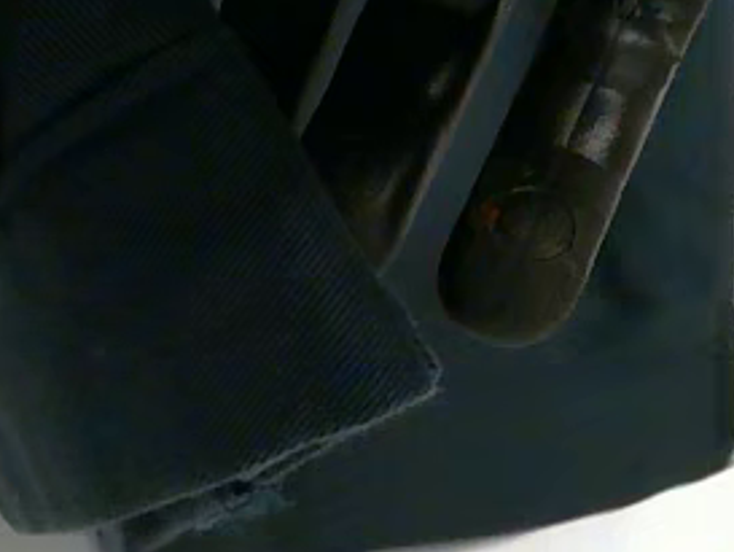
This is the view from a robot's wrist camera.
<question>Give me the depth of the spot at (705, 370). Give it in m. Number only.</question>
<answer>0.446</answer>
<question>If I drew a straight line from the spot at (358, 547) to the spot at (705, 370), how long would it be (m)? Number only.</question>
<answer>0.200</answer>
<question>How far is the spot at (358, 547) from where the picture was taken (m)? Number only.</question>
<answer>0.303</answer>
